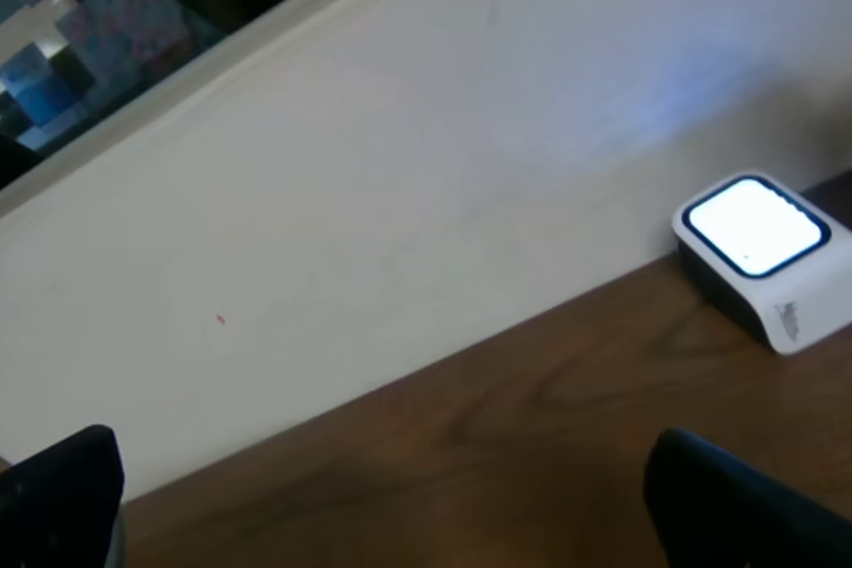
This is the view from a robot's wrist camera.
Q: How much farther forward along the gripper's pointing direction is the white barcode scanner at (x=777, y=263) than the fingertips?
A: Approx. 0.289 m.
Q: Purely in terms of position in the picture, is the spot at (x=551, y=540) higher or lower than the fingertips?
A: Lower.
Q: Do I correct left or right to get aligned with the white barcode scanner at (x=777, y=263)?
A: Right.
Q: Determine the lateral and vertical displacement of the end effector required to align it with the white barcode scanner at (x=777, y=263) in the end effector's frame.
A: Right by 0.292 m, down by 0.106 m.
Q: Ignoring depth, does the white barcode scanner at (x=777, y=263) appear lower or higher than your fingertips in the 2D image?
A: Higher.
